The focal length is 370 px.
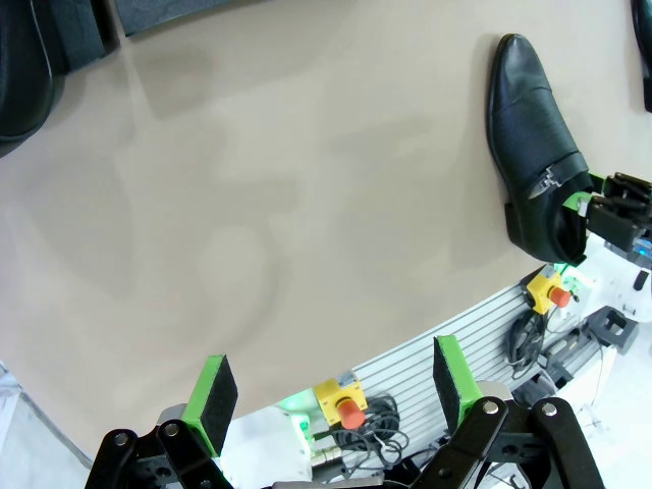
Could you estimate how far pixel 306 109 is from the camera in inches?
11.88

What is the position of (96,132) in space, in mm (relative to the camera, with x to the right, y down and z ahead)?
(-184, -94, 245)

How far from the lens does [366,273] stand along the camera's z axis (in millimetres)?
389

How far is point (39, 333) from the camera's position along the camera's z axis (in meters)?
0.280

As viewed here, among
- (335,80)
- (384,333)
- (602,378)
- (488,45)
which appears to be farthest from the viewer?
(602,378)

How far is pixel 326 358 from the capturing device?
0.414m

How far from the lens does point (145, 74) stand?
24.3 centimetres

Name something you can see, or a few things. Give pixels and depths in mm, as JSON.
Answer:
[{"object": "shoe", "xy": [534, 153], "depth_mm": 346}]

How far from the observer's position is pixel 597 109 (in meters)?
0.440

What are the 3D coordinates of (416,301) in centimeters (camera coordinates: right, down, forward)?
(10.7, 6.0, 43.1)

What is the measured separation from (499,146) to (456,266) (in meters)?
0.154

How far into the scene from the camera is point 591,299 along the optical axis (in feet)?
2.296

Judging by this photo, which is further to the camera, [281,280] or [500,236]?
[500,236]

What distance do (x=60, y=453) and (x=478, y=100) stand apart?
1.902 m

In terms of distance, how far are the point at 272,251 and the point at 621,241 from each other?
35.1 cm

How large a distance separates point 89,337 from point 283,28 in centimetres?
33.5

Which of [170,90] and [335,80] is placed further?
[335,80]

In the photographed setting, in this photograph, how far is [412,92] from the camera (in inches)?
12.94
